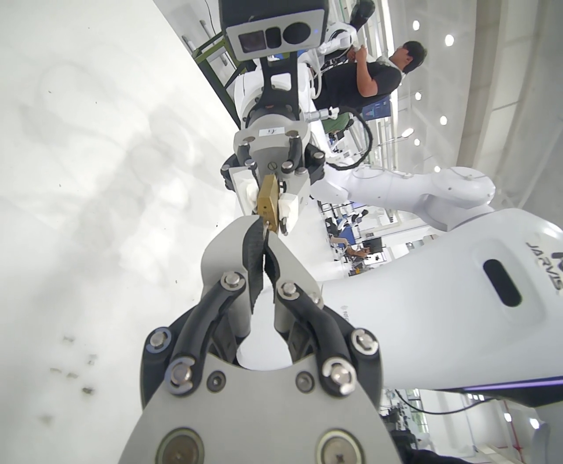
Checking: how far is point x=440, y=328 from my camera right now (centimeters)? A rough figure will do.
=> 29 cm
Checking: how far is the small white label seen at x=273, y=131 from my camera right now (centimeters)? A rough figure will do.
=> 19 cm
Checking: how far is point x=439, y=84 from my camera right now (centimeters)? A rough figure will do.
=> 434 cm
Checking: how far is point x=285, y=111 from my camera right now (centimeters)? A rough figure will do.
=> 21 cm
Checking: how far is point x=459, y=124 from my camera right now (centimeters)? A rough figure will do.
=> 437 cm
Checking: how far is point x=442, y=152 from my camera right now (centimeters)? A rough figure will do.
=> 509 cm
